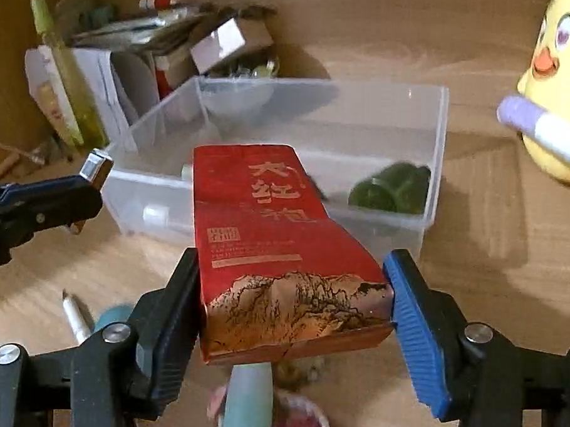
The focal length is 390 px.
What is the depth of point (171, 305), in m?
0.088
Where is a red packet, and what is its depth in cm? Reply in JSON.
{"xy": [288, 285], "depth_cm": 10.0}
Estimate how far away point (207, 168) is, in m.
0.181
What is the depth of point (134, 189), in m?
0.277
